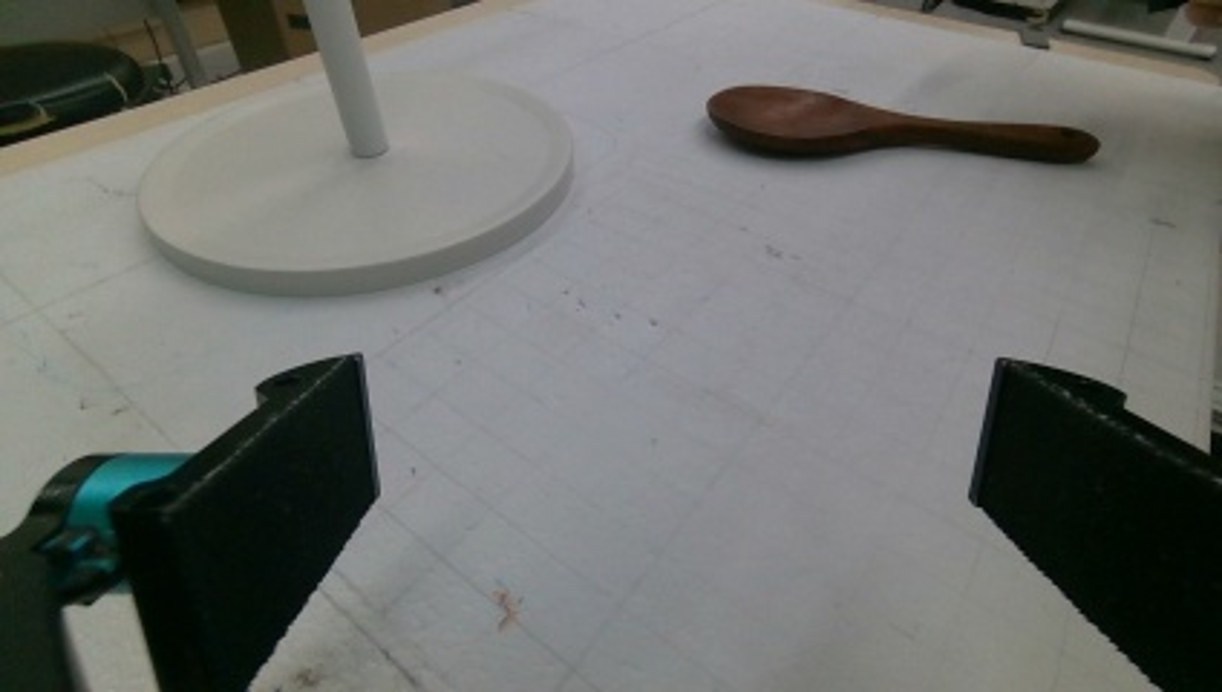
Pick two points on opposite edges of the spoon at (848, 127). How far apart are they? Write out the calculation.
Real size ≈ 21.1 cm
Opposite edges: (709, 110), (1087, 158)
Size in pixels = √((1087 - 709)² + (158 - 110)²) = 381 px
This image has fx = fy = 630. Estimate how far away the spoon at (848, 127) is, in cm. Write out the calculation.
Depth = focal length × real size / size in pixels = 630 × 21.1 / 381 = 34.9 cm
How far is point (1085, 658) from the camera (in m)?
0.155
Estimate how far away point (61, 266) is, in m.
0.263
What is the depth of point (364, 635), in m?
0.155
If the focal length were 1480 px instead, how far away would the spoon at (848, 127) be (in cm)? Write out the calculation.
Depth = focal length × real size / size in pixels = 1480 × 21.1 / 381 = 82.0 cm
